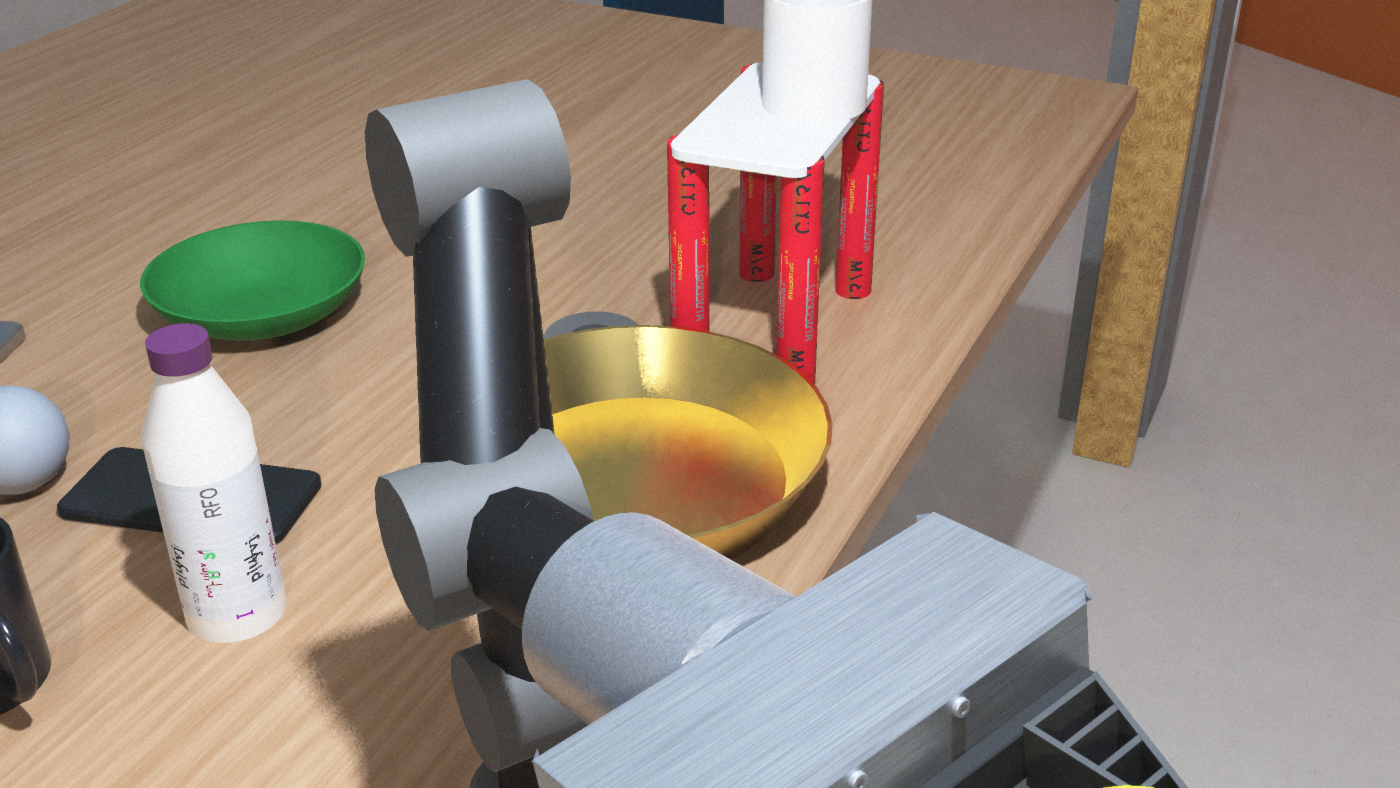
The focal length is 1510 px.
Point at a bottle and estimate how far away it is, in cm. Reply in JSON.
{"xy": [209, 492], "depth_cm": 76.6}
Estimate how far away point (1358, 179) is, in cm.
325.3
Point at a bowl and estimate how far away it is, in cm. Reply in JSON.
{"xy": [254, 278], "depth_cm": 116.2}
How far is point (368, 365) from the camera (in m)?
1.06
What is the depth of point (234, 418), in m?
0.77
